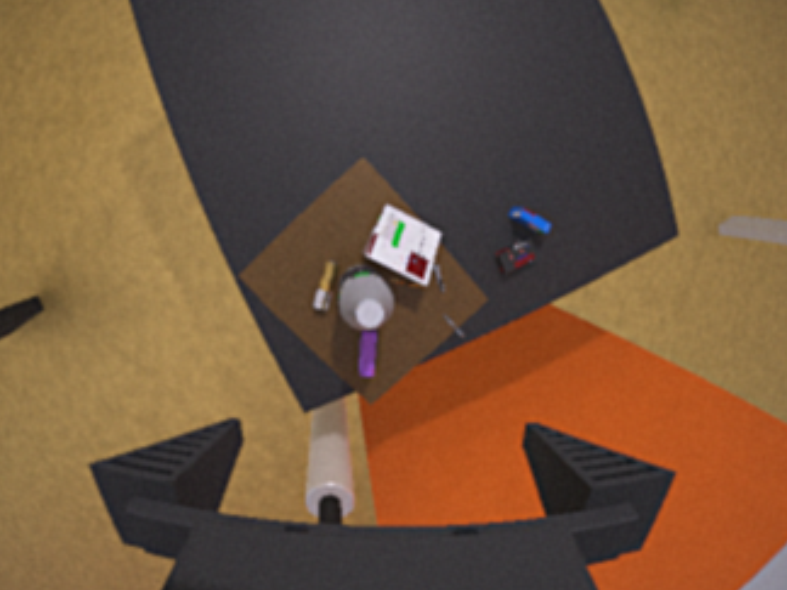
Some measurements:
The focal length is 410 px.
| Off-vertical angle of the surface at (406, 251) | 51° |
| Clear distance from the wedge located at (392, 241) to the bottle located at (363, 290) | 17 mm |
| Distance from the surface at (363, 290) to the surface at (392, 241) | 119 mm |
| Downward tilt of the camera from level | 76° |
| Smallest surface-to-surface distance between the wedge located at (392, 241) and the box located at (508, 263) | 95 mm |
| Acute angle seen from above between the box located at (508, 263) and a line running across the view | 26° |
